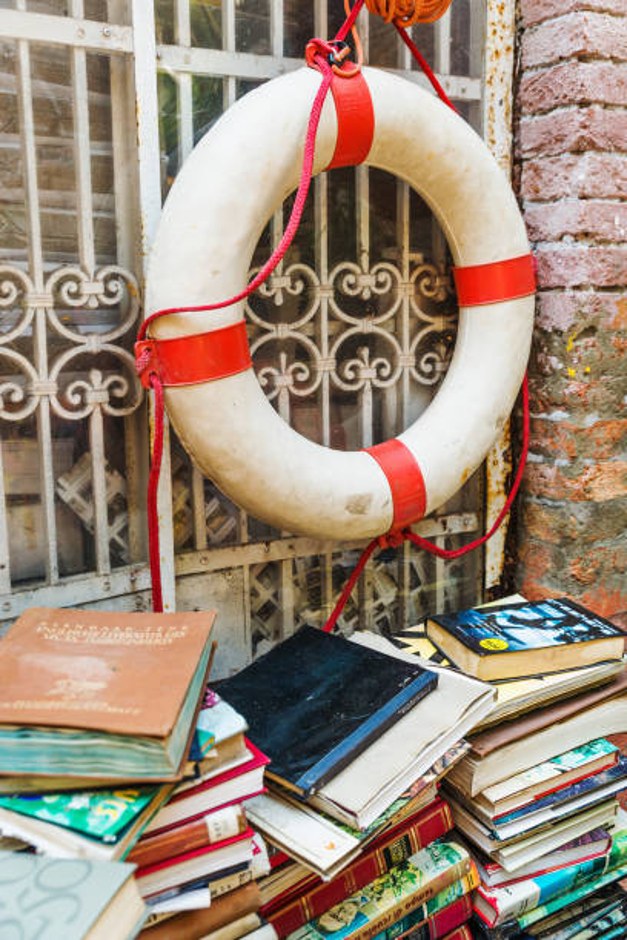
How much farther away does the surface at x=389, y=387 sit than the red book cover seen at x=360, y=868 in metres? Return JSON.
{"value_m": 0.48}
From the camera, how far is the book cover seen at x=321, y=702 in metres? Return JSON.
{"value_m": 1.84}
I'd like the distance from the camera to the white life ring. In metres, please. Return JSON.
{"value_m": 1.87}
